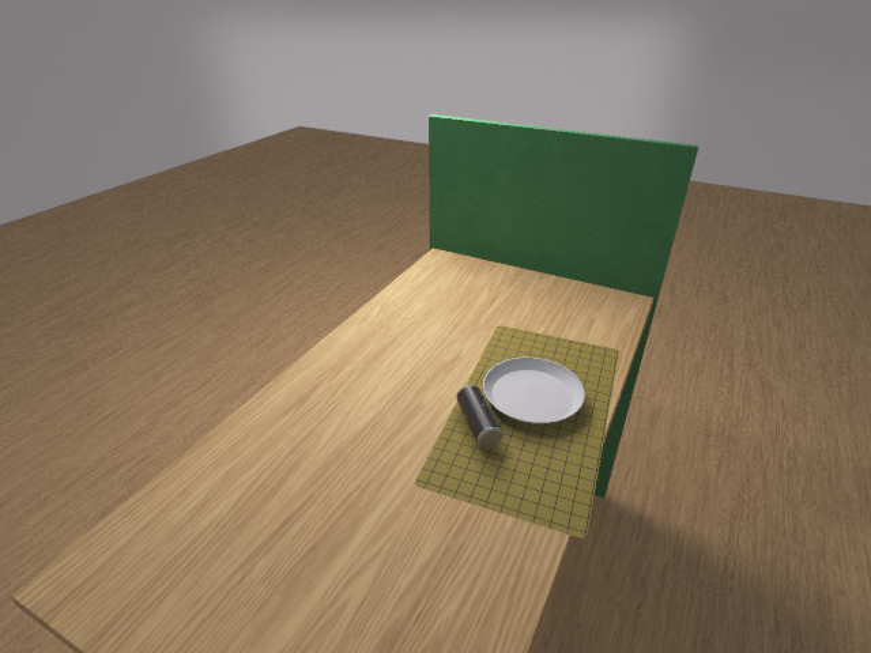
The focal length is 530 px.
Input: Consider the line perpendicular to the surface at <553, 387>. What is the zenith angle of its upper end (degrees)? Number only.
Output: 0
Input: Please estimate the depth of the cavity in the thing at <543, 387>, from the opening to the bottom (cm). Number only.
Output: 2
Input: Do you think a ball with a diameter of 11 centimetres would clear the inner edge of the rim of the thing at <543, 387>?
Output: yes
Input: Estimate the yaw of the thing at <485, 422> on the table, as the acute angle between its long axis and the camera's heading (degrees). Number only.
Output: 16
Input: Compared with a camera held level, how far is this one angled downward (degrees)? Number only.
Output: 34
